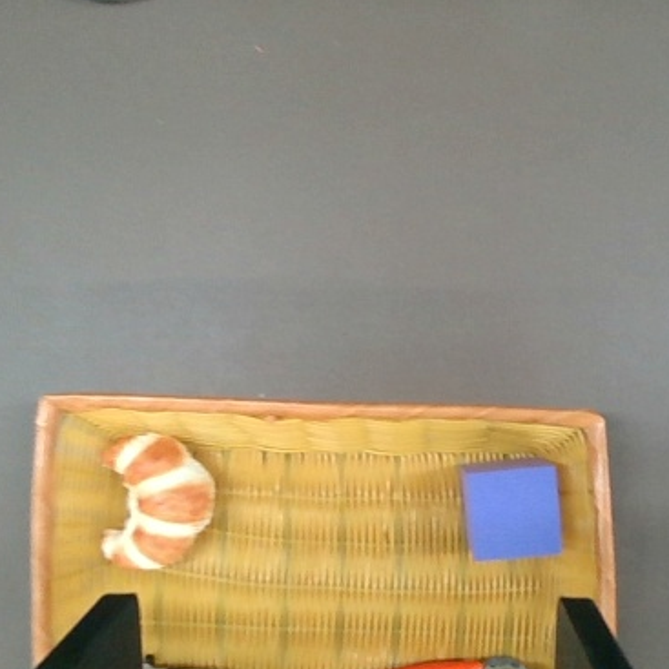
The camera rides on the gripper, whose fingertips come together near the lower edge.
Tell me which way, left or right, the TCP should go for the basket @ (332,569). Return JSON.
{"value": "left"}
Estimate how far the croissant @ (170,483) sits to the left or right of the gripper tips. (in mm) Return JSON. Use signs: + is right.
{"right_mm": -147}
Depth estimate for the basket @ (332,569), please. (in mm) Return JSON.
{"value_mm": 541}
Is the croissant @ (170,483) still farther away than 200 mm along the line the tool tip is pointing? Return JSON.
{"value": true}
